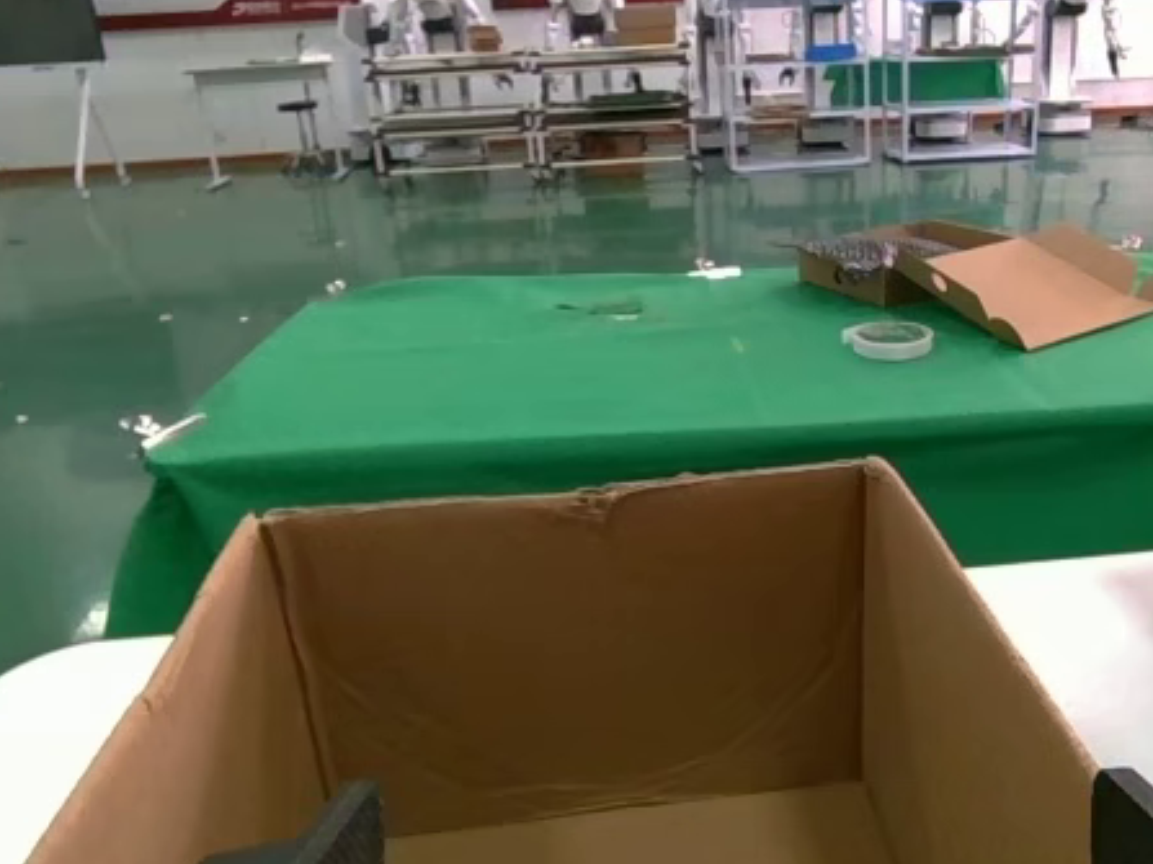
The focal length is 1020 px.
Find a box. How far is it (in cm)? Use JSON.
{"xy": [695, 733], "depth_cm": 43.0}
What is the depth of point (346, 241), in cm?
540.7
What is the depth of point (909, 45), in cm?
640.1
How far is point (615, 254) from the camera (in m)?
4.88
